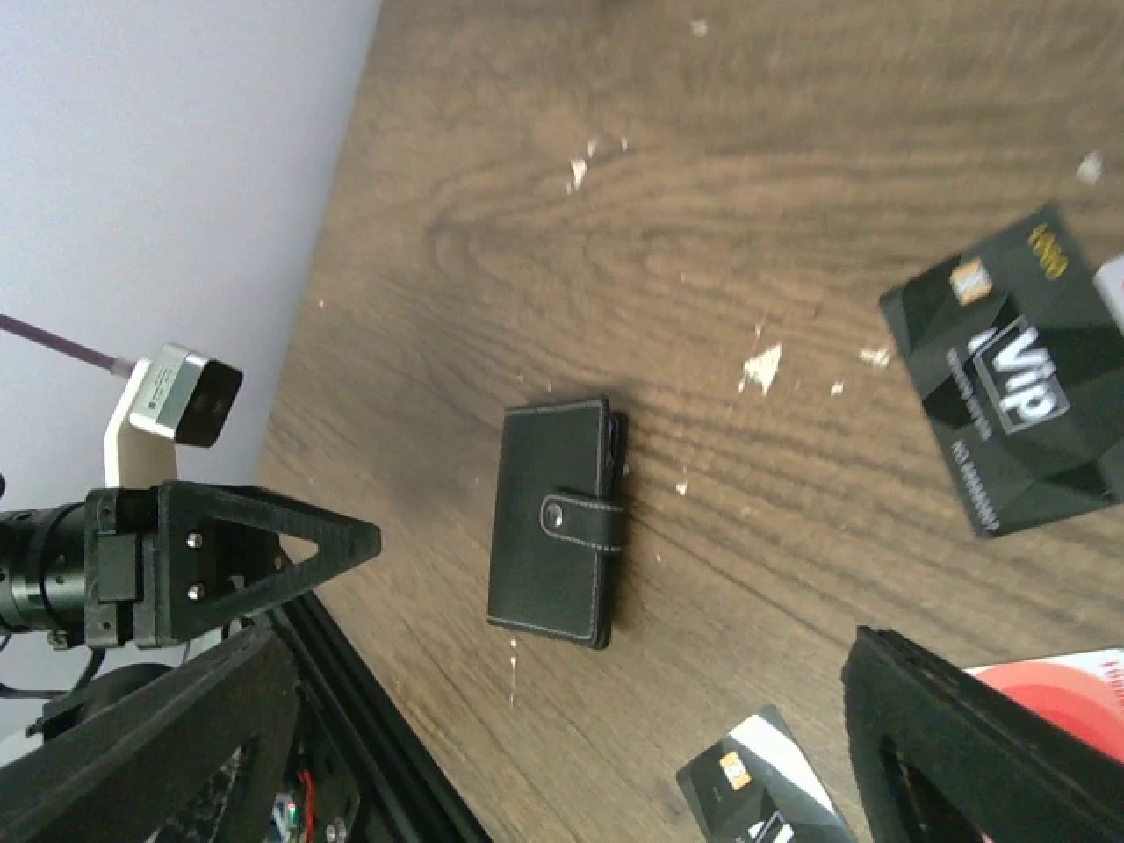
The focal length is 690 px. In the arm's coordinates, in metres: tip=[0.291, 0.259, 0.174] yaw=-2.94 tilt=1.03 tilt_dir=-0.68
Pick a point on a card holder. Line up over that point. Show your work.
Card holder: pixel (559, 513)
Where the gripper would land: (963, 644)
Offset right in the image ≈ -0.149 m
Offset up in the image ≈ 0.052 m
Image right, in the arm's axes = (cos(yaw), sin(yaw)) = (cos(-2.94), sin(-2.94)) = (-0.980, -0.200)
Image up, in the arm's axes = (-sin(yaw), cos(yaw)) = (0.200, -0.980)
Move = offset right × image right + offset up × image up = -0.149 × (-0.980, -0.200) + 0.052 × (0.200, -0.980) = (0.156, -0.021) m
New position = tip + move = (0.291, 0.259) + (0.156, -0.021) = (0.447, 0.238) m
Length of the move = √(0.156² + (-0.021)²) = 0.157 m
Lined up to begin with (within 0.02 m)? 0.157 ≥ 0.02, so no
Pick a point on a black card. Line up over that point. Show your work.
Black card: pixel (1008, 338)
Where the gripper would land: (963, 644)
Offset right in the image ≈ 0.026 m
Offset up in the image ≈ 0.087 m
Image right, in the arm's axes = (cos(yaw), sin(yaw)) = (cos(-2.94), sin(-2.94)) = (-0.980, -0.200)
Image up, in the arm's axes = (-sin(yaw), cos(yaw)) = (0.200, -0.980)
Move = offset right × image right + offset up × image up = 0.026 × (-0.980, -0.200) + 0.087 × (0.200, -0.980) = (-0.008, -0.090) m
New position = tip + move = (0.291, 0.259) + (-0.008, -0.090) = (0.283, 0.169) m
Length of the move = √((-0.008)² + (-0.090)²) = 0.090 m
Lined up to begin with (within 0.02 m)? 0.090 ≥ 0.02, so no
